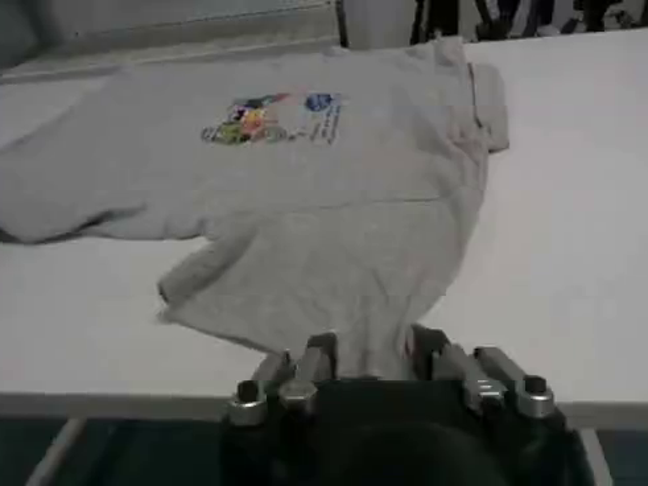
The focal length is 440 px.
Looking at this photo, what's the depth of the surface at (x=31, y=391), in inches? 9.6 inches
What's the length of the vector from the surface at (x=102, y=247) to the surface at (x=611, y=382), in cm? 33.3 centimeters
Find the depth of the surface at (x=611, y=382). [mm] 190 millimeters
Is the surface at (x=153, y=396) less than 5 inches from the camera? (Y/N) N
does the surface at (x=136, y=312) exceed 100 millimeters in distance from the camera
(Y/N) Y
